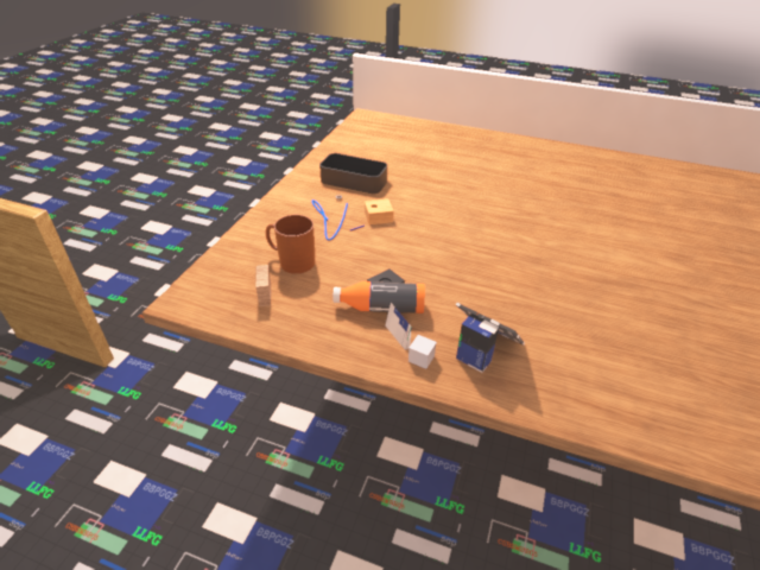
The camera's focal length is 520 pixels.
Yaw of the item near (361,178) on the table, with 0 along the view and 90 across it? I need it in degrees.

71

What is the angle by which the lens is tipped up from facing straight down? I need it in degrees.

50

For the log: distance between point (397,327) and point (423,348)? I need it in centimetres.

8

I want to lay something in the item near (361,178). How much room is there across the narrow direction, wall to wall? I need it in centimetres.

9

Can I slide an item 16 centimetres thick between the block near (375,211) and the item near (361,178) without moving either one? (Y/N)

N

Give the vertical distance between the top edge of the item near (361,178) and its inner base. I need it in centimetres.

5

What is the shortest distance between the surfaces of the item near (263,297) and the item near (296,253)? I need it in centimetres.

5

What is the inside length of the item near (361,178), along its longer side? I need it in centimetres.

17

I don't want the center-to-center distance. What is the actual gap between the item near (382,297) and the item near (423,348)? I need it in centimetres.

8

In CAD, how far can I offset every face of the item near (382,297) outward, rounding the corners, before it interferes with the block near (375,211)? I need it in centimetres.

27

